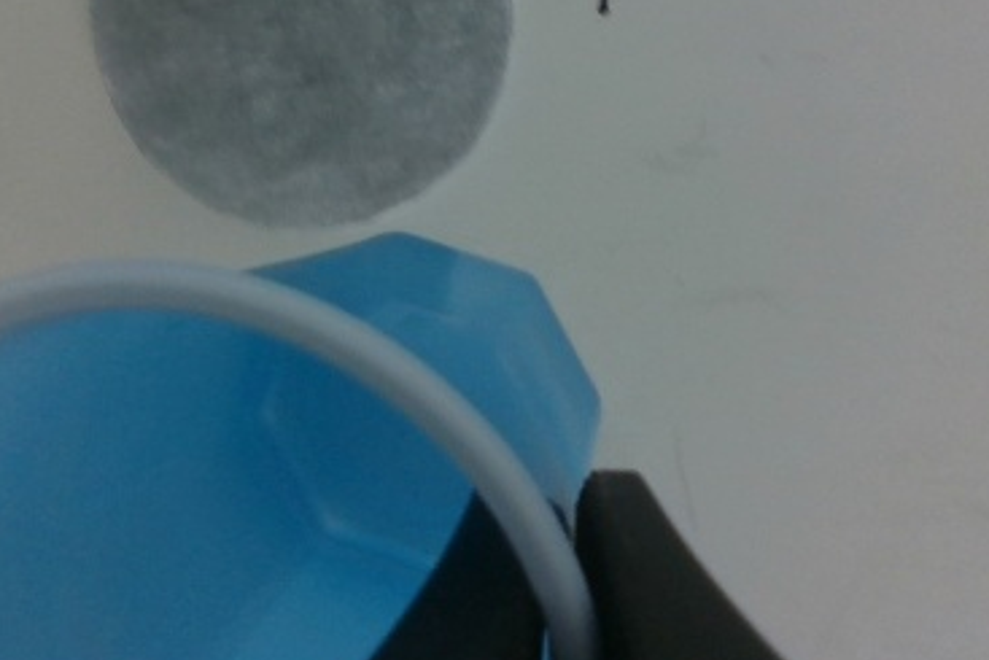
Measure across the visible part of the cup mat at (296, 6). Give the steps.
Physical span ≈ 8.6 cm
Opposite edges: (90, 6), (510, 6)
Span in pixels = 510 - 90 = 420 px
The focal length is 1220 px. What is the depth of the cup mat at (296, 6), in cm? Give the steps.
Distance from the camera = focal length * physical span / span in pixels = 1220 * 8.6 / 420 = 25.0 cm
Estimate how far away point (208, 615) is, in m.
0.160
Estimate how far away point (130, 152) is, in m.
0.252
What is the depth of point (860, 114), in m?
0.250
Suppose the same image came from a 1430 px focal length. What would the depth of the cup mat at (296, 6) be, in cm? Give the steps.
Distance from the camera = focal length * physical span / span in pixels = 1430 * 8.6 / 420 = 29.3 cm
